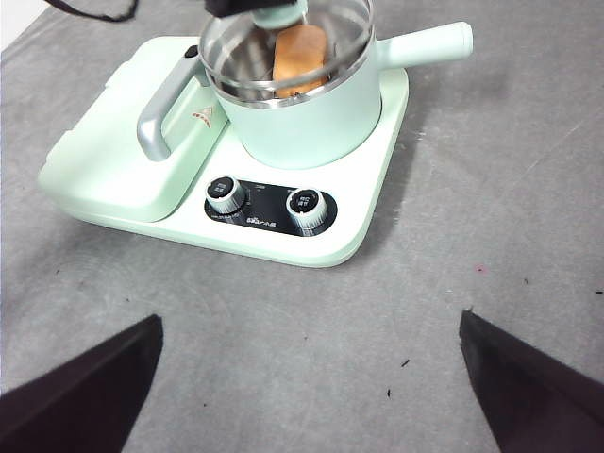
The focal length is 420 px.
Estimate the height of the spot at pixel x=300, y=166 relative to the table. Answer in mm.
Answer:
approximately 60 mm
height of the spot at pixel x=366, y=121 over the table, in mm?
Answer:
approximately 75 mm
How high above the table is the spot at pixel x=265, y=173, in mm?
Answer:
approximately 54 mm
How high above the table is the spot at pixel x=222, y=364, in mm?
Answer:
approximately 0 mm
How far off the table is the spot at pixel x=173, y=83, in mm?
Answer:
approximately 124 mm
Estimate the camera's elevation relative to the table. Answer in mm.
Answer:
approximately 357 mm
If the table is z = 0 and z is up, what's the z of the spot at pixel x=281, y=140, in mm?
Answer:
approximately 96 mm
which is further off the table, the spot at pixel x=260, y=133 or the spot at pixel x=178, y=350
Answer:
the spot at pixel x=260, y=133
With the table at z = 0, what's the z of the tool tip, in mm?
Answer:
approximately 241 mm
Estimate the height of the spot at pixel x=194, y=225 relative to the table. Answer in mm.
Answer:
approximately 55 mm
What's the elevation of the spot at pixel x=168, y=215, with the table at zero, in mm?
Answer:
approximately 55 mm
